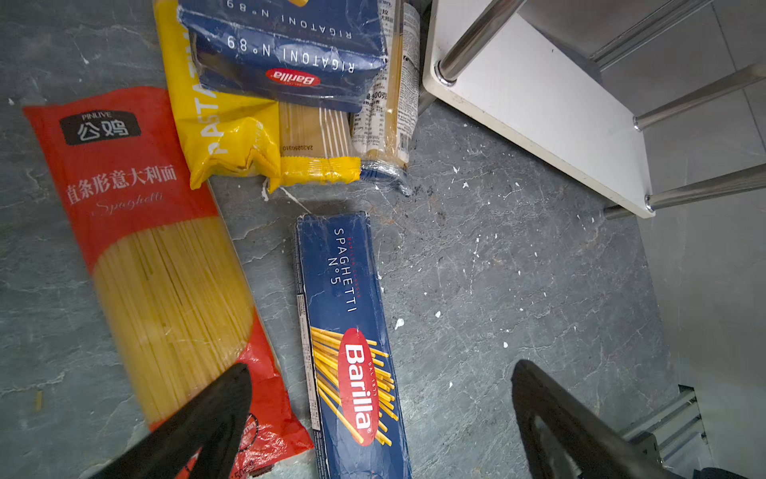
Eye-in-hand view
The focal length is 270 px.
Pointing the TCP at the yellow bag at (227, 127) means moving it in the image up.
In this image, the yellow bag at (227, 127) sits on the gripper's left.
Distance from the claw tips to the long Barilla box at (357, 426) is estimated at 15.2cm.
